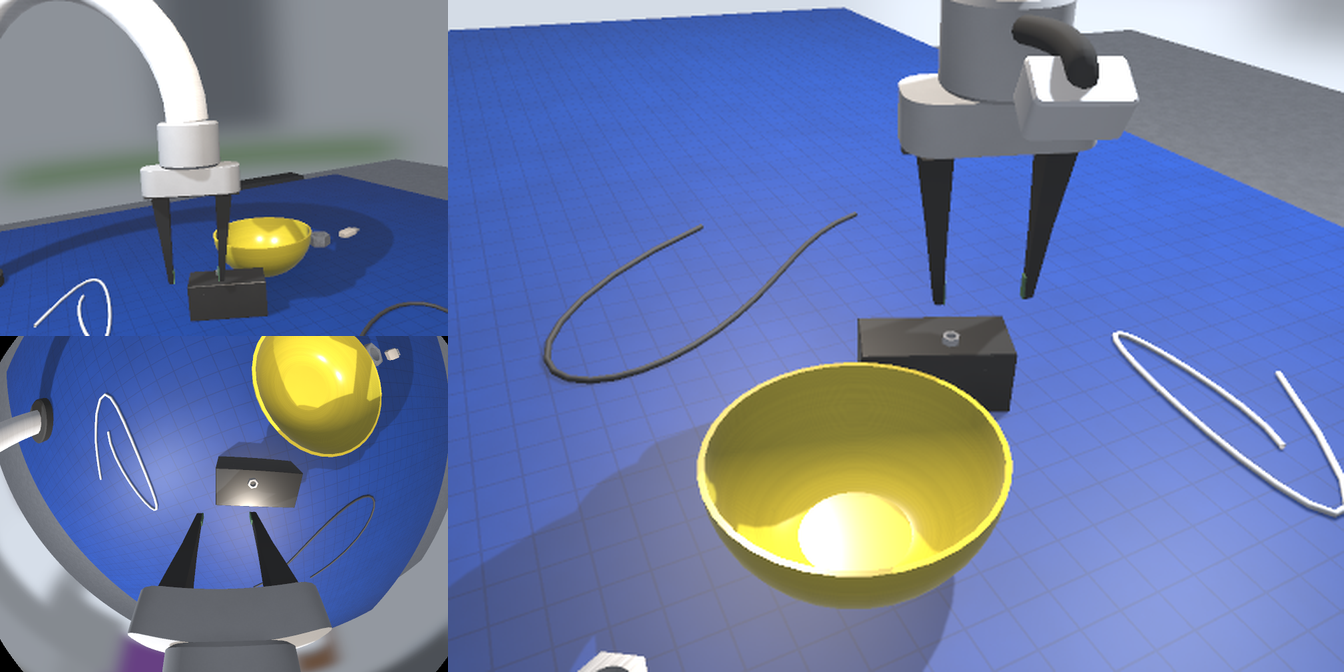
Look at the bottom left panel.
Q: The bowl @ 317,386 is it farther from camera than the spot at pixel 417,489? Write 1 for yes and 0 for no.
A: 0
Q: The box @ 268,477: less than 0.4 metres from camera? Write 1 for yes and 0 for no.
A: 1
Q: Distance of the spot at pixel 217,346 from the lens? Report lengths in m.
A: 0.132 metres
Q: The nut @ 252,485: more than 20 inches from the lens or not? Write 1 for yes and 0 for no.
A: 0
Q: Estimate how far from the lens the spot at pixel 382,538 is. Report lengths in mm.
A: 286 millimetres
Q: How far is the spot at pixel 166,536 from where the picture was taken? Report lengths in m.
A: 0.287 metres
